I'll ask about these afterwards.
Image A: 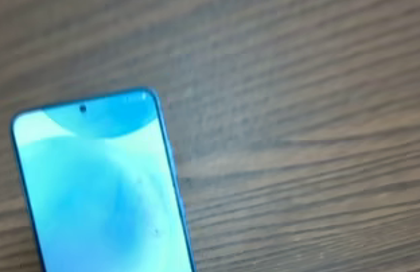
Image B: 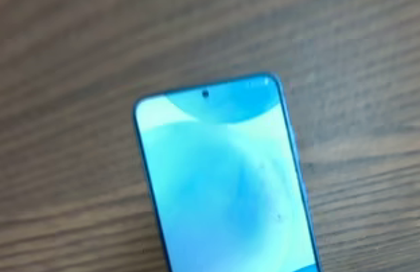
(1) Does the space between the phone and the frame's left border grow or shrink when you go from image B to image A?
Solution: shrink
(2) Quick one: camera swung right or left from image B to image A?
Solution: right
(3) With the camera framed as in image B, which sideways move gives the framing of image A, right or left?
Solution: right
